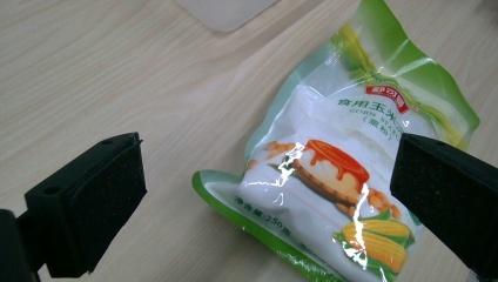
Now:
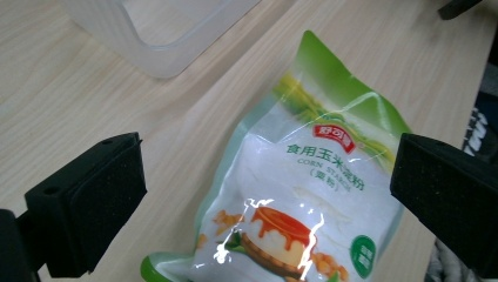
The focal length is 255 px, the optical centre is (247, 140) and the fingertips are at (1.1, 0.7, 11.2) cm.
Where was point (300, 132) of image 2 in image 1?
[351, 89]
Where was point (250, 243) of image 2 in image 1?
[301, 169]
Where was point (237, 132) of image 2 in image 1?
[290, 79]
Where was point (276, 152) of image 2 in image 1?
[327, 103]
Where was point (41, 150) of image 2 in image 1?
[107, 80]
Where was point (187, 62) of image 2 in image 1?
[244, 19]
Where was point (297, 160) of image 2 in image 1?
[349, 110]
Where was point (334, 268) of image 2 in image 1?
[386, 205]
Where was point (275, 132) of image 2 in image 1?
[327, 86]
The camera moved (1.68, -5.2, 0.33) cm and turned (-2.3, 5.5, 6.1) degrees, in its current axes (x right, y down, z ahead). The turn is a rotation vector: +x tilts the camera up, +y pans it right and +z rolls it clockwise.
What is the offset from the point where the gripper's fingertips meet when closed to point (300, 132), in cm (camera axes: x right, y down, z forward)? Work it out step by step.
Match in image 1: (351, 89)
Lens distortion: small
With the camera's turn undone = (351, 89) rotated by (2.3, -5.5, -6.1) degrees = (318, 71)
Disparity in y = 71 - 132 = -61 px
Pixels from centre = 71 - 140 = -69 px
Depth = (focal length * move down - pixels from centre * move ahead) / disparity = (255 * (-5.2) - (-69) * 0.33) / (-61) = (-1326 - (-22.77)) / (-61) = -1303.23 / (-61) = 21.4 cm
Right of the camera = (x - centre x) * depth / focal length = (300 - 247) * 21.4 / 255 = 4.4 cm
Down from the camera = (y - centre y) * depth / focal length = (132 - 140) * 21.4 / 255 = -0.7 cm
From the fingertips = (right, down, depth) - fingertips = (4.4, -0.7, 21.4) - (1.1, 0.7, 11.2) = (3.3, -1.4, 10.2) cm
Would closing now pinch that exact spot? no
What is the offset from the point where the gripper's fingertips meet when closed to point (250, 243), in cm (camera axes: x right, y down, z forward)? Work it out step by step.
Match in image 1: (301, 169)
Lens distortion: small
With the camera's turn undone = (301, 169) rotated by (2.3, -5.5, -6.1) degrees = (278, 154)
Disparity in y = 154 - 243 = -89 px
Pixels from centre = 154 - 140 = 14 px
Depth = (focal length * move down - pixels from centre * move ahead) / disparity = (255 * (-5.2) - 14 * 0.33) / (-89) = (-1326 - 4.62) / (-89) = -1330.62 / (-89) = 15.0 cm
Right of the camera = (x - centre x) * depth / focal length = (250 - 247) * 15.0 / 255 = 0.2 cm
Down from the camera = (y - centre y) * depth / focal length = (243 - 140) * 15.0 / 255 = 6.1 cm
From the fingertips = (right, down, depth) - fingertips = (0.2, 6.1, 15.0) - (1.1, 0.7, 11.2) = (-0.9, 5.4, 3.8) cm
Would closing now pinch that exact spot? no
